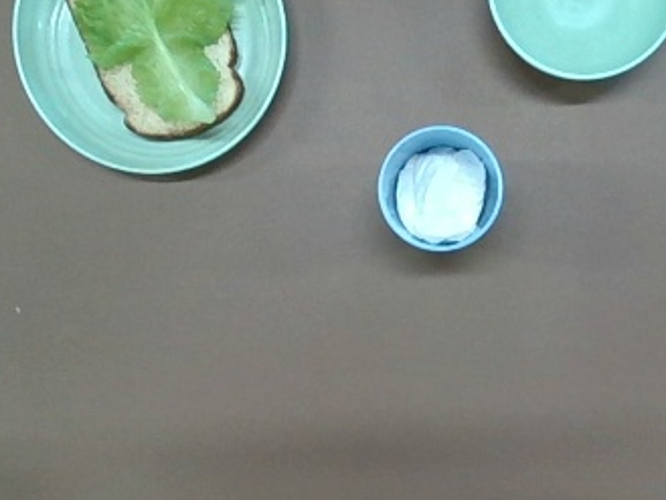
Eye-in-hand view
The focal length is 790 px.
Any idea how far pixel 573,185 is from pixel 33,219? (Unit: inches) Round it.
approx. 16 in
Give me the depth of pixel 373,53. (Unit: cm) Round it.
approx. 60 cm
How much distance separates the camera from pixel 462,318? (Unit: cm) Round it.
approx. 59 cm
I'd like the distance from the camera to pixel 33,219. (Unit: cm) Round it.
approx. 64 cm
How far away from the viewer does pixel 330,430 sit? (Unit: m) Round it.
approx. 0.61 m
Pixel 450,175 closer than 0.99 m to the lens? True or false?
true
